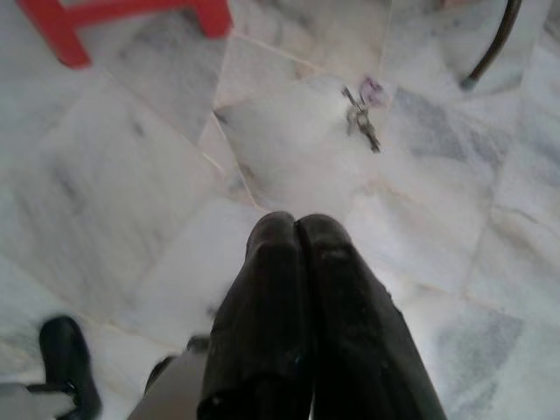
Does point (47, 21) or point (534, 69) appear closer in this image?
point (47, 21)

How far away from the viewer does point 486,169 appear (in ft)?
2.428

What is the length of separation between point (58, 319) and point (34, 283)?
81 mm

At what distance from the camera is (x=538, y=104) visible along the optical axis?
2.506ft

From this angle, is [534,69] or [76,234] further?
[534,69]

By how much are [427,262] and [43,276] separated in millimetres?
737

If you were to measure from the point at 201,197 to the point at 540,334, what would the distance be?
2.437ft

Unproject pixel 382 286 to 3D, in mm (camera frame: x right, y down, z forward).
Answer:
(20, 15, 68)

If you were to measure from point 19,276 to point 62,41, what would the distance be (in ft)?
1.417

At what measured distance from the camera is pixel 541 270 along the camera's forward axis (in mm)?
731

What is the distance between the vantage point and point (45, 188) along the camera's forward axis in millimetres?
662

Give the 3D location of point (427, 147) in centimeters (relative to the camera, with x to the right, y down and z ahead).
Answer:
(31.3, -12.3, 73.3)

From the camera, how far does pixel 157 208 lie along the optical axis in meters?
0.672

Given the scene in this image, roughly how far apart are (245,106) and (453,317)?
1.965ft

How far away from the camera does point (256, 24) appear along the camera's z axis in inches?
28.70

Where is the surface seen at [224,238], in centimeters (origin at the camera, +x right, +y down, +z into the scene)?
(-10.1, 6.1, 67.8)

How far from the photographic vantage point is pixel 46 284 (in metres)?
0.646

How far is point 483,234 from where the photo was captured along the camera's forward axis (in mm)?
728

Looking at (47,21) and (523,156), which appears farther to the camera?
(523,156)

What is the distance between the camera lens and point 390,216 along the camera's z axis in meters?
0.715

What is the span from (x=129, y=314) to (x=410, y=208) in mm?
585
